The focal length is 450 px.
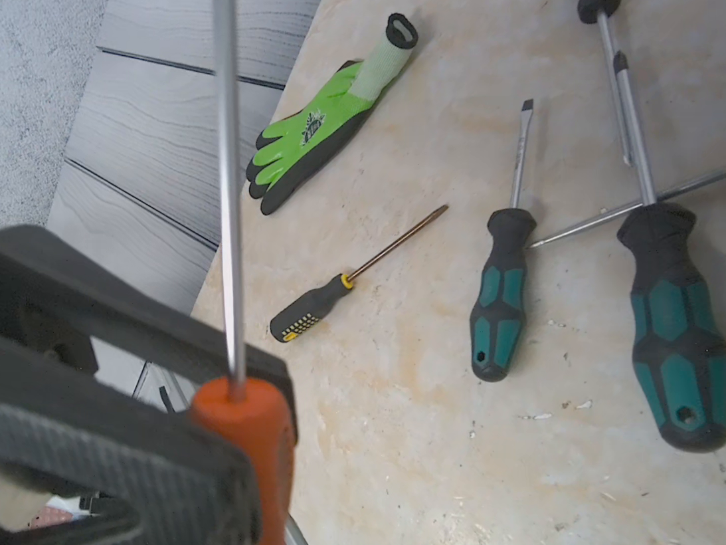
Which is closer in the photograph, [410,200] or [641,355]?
[641,355]

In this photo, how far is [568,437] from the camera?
0.273 m

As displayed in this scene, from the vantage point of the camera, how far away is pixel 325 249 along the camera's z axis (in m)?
0.446

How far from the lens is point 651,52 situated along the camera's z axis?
312 millimetres

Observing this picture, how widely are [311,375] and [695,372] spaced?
0.866ft

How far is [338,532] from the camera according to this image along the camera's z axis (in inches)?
13.53

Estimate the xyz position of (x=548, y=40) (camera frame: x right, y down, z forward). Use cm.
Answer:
(11.6, -14.3, 35.8)

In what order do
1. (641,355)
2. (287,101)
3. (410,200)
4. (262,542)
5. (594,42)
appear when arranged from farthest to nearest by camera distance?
(287,101) > (410,200) > (594,42) > (641,355) > (262,542)

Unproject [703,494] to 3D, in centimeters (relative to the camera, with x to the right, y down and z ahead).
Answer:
(14.5, 9.3, 23.5)

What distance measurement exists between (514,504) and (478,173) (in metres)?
0.206

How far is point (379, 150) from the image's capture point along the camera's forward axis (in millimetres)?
433

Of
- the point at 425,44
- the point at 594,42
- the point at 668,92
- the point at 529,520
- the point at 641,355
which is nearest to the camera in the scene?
the point at 641,355

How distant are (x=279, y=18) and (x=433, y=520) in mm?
565

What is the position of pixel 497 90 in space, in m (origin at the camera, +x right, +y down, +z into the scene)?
(0.089, -0.120, 0.371)

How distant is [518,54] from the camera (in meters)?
0.369

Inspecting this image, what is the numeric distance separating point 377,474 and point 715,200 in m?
0.240

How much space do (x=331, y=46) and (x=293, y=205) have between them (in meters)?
0.173

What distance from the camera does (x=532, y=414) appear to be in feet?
0.945

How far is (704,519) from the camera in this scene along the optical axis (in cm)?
23.3

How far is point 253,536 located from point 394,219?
349mm

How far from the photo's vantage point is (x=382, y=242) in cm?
40.1

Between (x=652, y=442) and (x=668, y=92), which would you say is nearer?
(x=652, y=442)

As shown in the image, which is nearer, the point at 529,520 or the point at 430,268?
the point at 529,520
